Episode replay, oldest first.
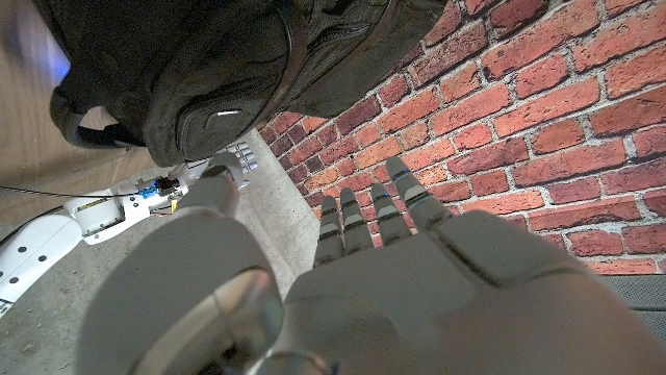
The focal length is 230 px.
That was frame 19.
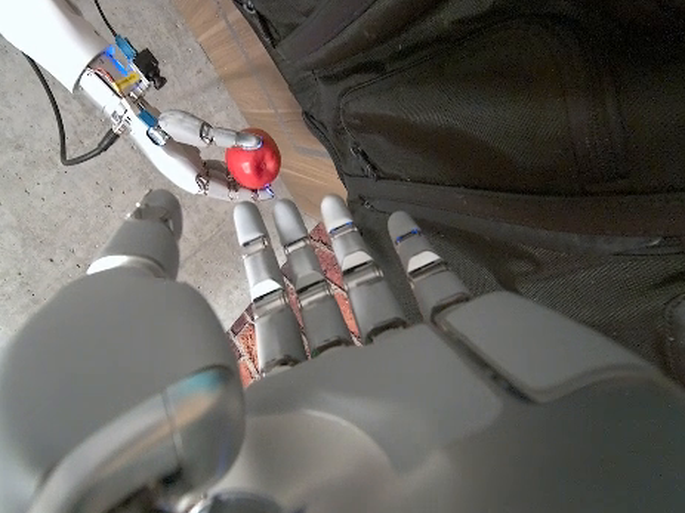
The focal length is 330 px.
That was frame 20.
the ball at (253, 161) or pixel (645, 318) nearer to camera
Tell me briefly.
Pretty sure it's pixel (645, 318).

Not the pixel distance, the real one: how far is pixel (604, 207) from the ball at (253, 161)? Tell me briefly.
They're about 0.359 m apart.

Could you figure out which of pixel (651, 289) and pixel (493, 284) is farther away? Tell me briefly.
The more distant is pixel (493, 284).

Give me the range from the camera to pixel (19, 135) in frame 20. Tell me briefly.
Roughly 0.617 m from the viewpoint.

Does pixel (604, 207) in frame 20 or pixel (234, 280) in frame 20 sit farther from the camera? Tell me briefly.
Pixel (234, 280) in frame 20 is farther.

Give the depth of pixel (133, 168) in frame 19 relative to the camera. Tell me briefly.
Depth: 0.731 m.

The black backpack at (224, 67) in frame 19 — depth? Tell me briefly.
About 0.162 m.

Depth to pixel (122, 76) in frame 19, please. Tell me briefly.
Looks like 0.185 m.

